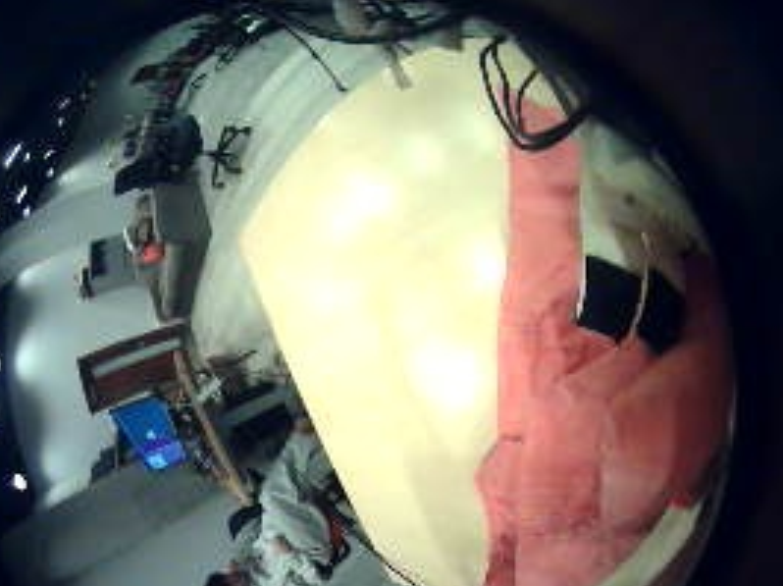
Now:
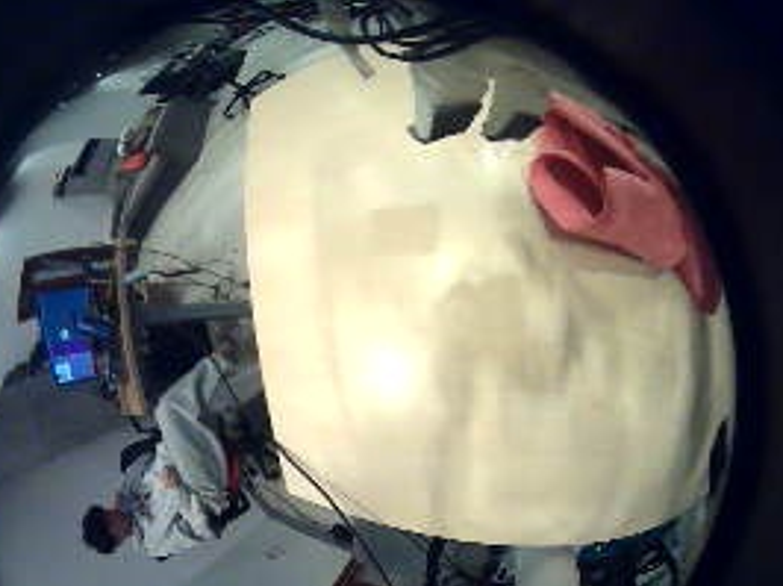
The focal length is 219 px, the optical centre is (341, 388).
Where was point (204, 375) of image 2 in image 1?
[293, 459]
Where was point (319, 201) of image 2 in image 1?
[377, 427]
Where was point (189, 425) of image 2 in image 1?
[292, 506]
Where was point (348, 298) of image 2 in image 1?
[421, 506]
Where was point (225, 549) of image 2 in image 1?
[331, 584]
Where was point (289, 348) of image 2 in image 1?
[380, 516]
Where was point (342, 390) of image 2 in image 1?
[425, 547]
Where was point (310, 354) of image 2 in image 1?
[397, 525]
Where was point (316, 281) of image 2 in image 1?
[392, 487]
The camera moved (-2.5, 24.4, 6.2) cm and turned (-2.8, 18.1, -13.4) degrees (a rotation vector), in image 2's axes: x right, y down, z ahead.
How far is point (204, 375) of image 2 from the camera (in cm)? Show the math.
Match in image 1: (293, 459)
Lens distortion: too large to triangulate
Estimated depth ≈ 82.5 cm
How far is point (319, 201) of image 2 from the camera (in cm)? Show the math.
Match in image 1: (377, 427)
Lens distortion: too large to triangulate
Estimated depth ≈ 20.0 cm
